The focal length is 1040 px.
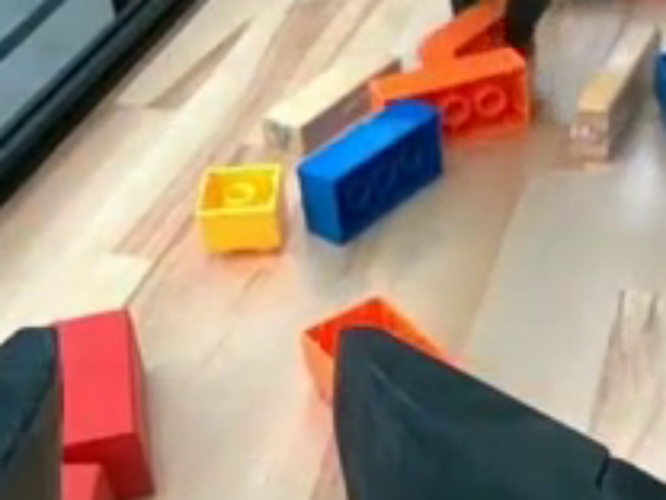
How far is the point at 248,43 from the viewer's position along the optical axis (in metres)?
0.584

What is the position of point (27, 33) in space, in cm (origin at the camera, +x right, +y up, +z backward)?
(-86.8, 61.7, -283.2)

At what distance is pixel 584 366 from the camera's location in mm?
367

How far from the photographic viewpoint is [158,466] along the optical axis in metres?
0.347

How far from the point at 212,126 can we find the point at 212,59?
0.241 feet

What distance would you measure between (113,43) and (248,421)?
0.293 meters

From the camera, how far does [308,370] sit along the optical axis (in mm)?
367

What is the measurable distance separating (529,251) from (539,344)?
50mm

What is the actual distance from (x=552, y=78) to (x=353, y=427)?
43.5 centimetres

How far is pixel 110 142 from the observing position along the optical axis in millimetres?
519

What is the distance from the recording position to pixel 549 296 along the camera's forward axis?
0.396 meters

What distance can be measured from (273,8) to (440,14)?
10.0 centimetres

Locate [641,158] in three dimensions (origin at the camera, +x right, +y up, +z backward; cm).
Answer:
(12.1, 3.8, -45.8)

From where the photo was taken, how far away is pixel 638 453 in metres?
0.338

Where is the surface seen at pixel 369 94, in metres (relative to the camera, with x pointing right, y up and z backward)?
(0.015, 0.074, -0.508)

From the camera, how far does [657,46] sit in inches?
19.53

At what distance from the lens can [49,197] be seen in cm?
48.4
